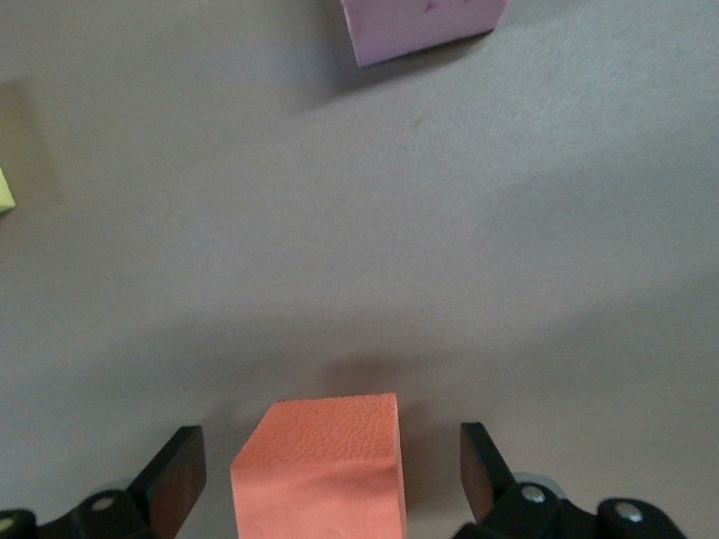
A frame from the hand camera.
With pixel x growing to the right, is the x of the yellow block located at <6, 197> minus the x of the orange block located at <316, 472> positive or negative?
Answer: negative
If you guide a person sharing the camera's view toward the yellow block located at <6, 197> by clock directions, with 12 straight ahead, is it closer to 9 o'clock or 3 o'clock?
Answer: 9 o'clock
